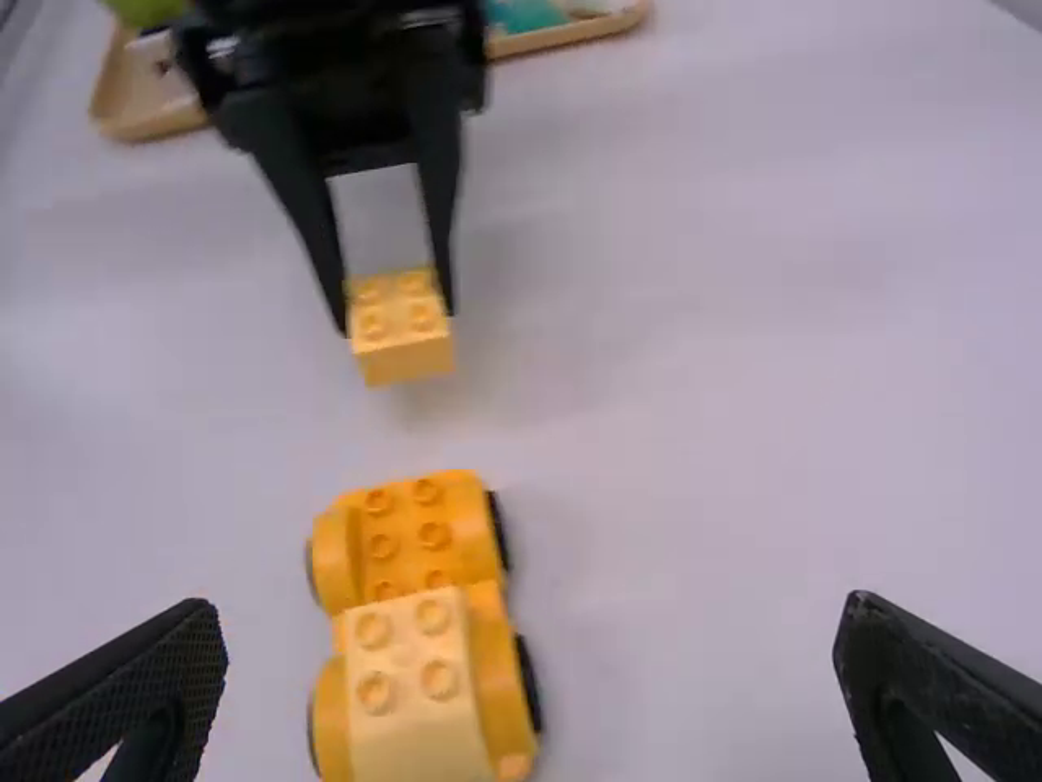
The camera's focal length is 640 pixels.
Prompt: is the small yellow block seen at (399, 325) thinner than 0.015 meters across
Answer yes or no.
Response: no

